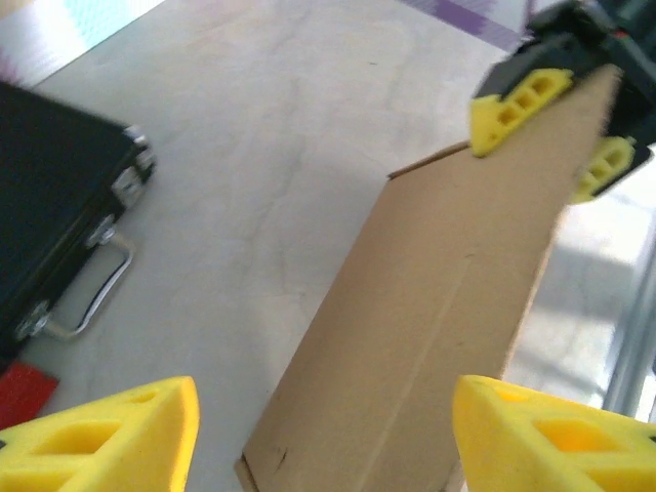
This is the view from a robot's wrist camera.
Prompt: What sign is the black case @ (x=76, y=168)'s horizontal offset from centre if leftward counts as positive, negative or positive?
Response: positive

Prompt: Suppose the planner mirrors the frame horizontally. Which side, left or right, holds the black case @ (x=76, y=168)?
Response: right

